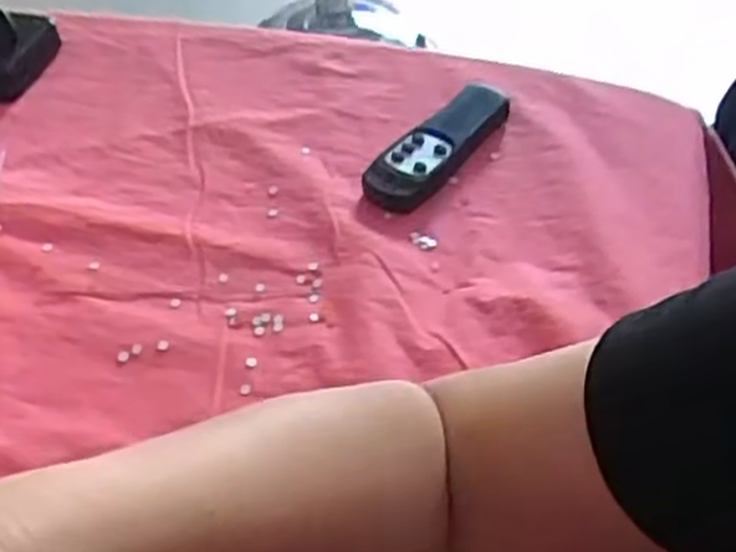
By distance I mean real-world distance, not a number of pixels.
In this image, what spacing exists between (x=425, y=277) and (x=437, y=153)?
0.093 metres

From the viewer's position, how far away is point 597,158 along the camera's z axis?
1.837ft

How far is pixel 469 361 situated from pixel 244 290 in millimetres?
127

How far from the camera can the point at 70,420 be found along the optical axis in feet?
1.440

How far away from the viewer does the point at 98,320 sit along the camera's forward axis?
1.574 feet

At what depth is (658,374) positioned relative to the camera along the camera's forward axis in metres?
0.319

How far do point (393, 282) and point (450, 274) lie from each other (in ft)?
0.107

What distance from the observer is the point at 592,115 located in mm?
595

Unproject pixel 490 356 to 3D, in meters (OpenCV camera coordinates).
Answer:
(0.059, 0.038, 0.449)

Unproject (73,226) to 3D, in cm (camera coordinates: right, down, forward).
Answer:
(-16.3, -2.7, 52.3)

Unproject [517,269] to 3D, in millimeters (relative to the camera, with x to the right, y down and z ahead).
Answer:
(79, -4, 493)

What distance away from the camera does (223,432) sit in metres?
0.270

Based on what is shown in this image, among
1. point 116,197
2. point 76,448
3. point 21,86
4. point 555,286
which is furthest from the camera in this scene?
point 21,86

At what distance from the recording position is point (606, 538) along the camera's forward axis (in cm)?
31.2

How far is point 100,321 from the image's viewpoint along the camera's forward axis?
1.572ft

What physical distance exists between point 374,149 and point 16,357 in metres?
0.237

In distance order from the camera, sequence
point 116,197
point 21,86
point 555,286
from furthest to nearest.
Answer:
point 21,86
point 116,197
point 555,286

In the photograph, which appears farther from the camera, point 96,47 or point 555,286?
point 96,47

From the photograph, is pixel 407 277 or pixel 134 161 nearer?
pixel 407 277

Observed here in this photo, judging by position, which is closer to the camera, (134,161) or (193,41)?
(134,161)

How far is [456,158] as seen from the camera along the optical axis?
1.827 feet

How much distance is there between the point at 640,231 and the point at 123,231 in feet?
0.929
